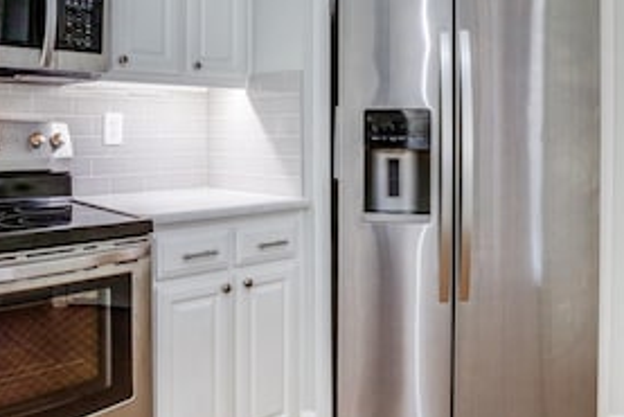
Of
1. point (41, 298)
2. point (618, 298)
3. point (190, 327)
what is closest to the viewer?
point (41, 298)

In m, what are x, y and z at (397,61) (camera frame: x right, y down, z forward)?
(0.31, -0.53, 2.46)

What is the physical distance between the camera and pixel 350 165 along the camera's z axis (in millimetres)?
2545

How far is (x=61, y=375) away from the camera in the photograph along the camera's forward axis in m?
1.95

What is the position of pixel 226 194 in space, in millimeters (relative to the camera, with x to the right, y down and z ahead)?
(-347, -62, 2774)

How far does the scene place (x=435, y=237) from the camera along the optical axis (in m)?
2.53

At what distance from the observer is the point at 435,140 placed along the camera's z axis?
8.13ft

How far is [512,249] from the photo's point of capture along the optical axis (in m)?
2.54

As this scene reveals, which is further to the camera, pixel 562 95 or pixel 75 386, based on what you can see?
pixel 562 95

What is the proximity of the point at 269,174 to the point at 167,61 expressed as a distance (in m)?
0.61

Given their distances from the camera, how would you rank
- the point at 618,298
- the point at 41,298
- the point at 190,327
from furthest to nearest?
the point at 618,298 → the point at 190,327 → the point at 41,298

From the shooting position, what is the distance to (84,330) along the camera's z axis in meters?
1.98

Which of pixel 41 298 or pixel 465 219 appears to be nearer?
pixel 41 298

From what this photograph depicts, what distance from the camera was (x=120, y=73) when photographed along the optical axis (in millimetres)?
2347

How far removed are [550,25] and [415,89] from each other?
1.72ft

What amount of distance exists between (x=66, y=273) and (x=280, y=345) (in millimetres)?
938

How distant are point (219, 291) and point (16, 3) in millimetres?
1123

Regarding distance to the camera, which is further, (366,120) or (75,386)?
(366,120)

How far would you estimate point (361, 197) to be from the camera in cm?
256

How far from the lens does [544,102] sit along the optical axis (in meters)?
2.48

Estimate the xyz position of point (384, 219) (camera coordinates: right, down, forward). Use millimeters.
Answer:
(259, 32, 2554)

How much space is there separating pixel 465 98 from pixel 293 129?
65 centimetres

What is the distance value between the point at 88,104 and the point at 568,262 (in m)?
1.86
